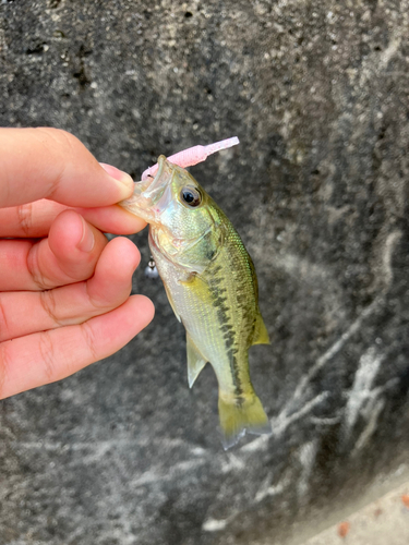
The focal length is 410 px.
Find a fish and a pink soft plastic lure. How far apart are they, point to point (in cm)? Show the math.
Fish: pixel (205, 289), depth ≈ 11.9 cm
Pink soft plastic lure: pixel (193, 155), depth ≈ 11.7 cm
Gap across the image ≈ 3.8 cm
Depth gap = 11.9 − 11.7 = 0.2 cm
Distance = √(gap across the image² + depth gap²) = √(3.8² + 0.2²) = 3.8 cm
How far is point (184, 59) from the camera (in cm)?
13.9
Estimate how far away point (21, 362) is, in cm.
12.2
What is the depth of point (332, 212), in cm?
16.4
